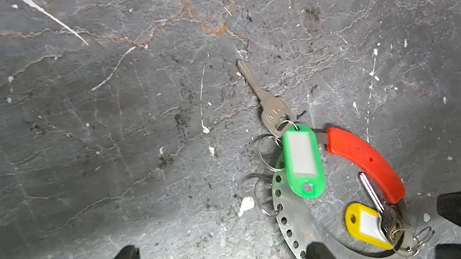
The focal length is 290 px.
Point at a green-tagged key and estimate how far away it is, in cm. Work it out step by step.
Pixel: (303, 159)
Edges: (296, 124), (310, 198)
Apparent size = sqrt((310 - 296)^2 + (198 - 124)^2) = 75 px
Actual size: about 4.6 cm
Depth = focal length * actual size / apparent size = 290 * 4.6 / 75 = 17.8 cm
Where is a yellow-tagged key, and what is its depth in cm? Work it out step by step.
Pixel: (360, 216)
Edges: (364, 242), (376, 211)
Apparent size = sqrt((376 - 364)^2 + (242 - 211)^2) = 33 px
Actual size: about 2.2 cm
Depth = focal length * actual size / apparent size = 290 * 2.2 / 33 = 19.3 cm
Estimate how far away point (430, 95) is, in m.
0.252
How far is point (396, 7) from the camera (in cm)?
25.0
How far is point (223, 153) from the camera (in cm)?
17.8
